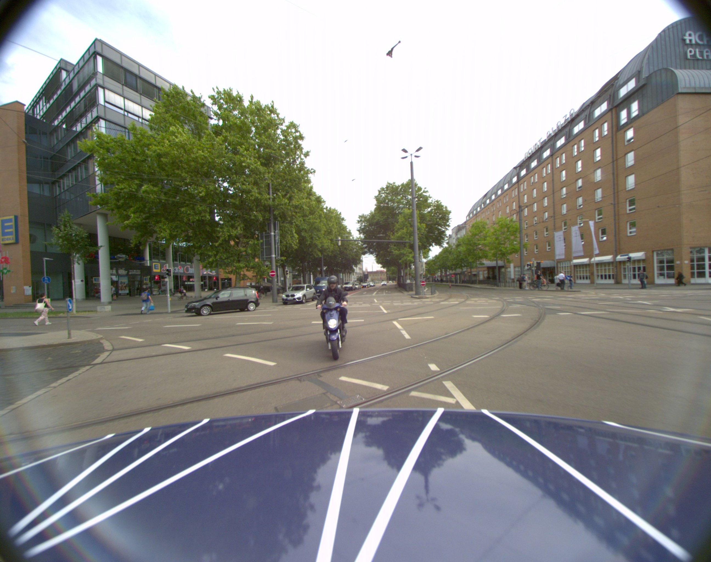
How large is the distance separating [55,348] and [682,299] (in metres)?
27.5

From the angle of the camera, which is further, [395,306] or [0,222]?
[0,222]

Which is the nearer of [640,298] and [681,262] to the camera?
[640,298]

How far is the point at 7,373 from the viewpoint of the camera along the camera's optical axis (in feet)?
17.7

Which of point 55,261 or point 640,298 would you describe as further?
point 55,261

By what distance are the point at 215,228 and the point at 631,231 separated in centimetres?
4737

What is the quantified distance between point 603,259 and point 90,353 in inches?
1930

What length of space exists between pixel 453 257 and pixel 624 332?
52.3 metres

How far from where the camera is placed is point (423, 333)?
25.5ft

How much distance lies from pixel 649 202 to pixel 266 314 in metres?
41.7

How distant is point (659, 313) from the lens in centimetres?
992

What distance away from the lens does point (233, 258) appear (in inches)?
929

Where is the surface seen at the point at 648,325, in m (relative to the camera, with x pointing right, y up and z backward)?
(9.15, -1.31, -7.82)

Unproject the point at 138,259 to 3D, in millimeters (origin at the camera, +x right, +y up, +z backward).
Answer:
(-33284, 3731, -38031)

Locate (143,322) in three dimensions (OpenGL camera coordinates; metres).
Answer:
(-11.50, -2.08, -13.44)

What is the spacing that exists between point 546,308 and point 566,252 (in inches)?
1532

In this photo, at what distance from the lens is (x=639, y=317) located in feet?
29.9

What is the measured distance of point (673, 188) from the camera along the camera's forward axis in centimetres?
2559

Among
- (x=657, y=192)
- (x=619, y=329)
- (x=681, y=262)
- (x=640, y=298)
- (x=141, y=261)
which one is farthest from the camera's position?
(x=141, y=261)

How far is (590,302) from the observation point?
14.4 m

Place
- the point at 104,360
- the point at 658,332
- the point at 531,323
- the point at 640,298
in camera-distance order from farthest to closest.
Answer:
the point at 640,298, the point at 531,323, the point at 658,332, the point at 104,360

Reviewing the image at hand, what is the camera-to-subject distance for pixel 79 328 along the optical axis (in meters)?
11.8

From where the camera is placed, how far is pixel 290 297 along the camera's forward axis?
2087 cm
